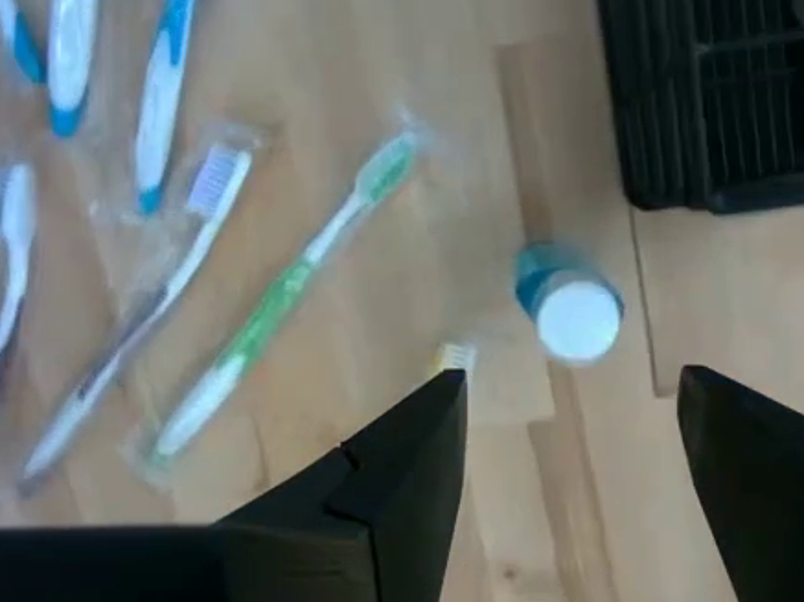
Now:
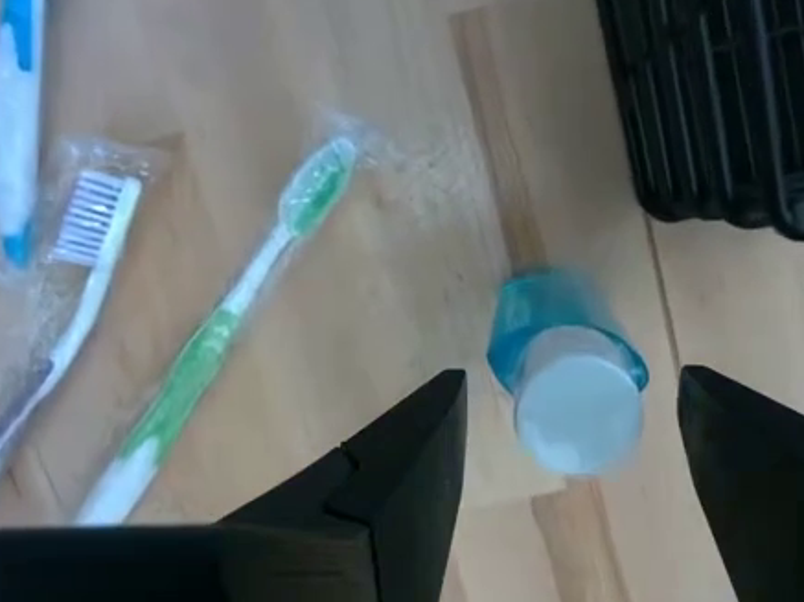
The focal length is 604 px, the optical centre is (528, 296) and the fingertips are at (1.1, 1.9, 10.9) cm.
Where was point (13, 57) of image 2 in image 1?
[167, 56]
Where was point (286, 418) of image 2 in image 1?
[344, 347]
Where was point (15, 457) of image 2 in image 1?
[129, 365]
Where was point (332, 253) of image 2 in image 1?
[392, 218]
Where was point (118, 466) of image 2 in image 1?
[211, 376]
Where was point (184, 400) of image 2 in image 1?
[267, 327]
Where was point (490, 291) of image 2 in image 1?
[510, 257]
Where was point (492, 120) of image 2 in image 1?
[520, 130]
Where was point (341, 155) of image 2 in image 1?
[408, 145]
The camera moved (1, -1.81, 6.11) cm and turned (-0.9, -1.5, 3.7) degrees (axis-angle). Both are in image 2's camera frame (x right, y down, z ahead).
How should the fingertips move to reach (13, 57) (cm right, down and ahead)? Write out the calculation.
Same point in image 1: (167, 56)
Lens distortion: small
Corrected for the turn = (167, 56) rotated by (0.9, 1.5, -3.7) degrees = (171, 72)
Shift in x = 171 - 13 = 158 px
Pixels from centre = 171 - 528 = -357 px
Depth = (focal length × move right - pixels from centre × move ahead) / shift = (604 × 1 - (-357) × 6.11) / 158 = (604 - (-2181.27)) / 158 = 2785.27 / 158 = 17.6 cm
Right of the camera ≈ -15.2 cm
Down from the camera ≈ -7.0 cm
From the fingertips = (right, down, depth) - fingertips = (-15.2, -7.0, 17.6) - (1.1, 1.9, 10.9) = (-16.3, -8.9, 6.7) cm
Would closing now pinch that exact spot? no
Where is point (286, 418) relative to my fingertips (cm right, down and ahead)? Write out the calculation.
Same point in image 1: (344, 347)
Lens distortion: small
Corrected for the turn = (344, 347) rotated by (0.9, 1.5, -3.7) degrees = (365, 348)
Shift in x = 365 - 286 = 79 px
Pixels from centre = 365 - 528 = -163 px
Depth = (focal length × move right - pixels from centre × move ahead) / shift = (604 × 1 - (-163) × 6.11) / 79 = (604 - (-995.93)) / 79 = 1599.93 / 79 = 20.3 cm
Right of the camera = (x - centre x) × depth / focal length = (286 - 528) × 20.3 / 604 = -8.1 cm
Down from the camera = (y - centre y) × depth / focal length = (418 - 296) × 20.3 / 604 = 4.1 cm
From the fingertips = (right, down, depth) - fingertips = (-8.1, 4.1, 20.3) - (1.1, 1.9, 10.9) = (-9.2, 2.2, 9.4) cm
Would closing now pinch that exact spot? no
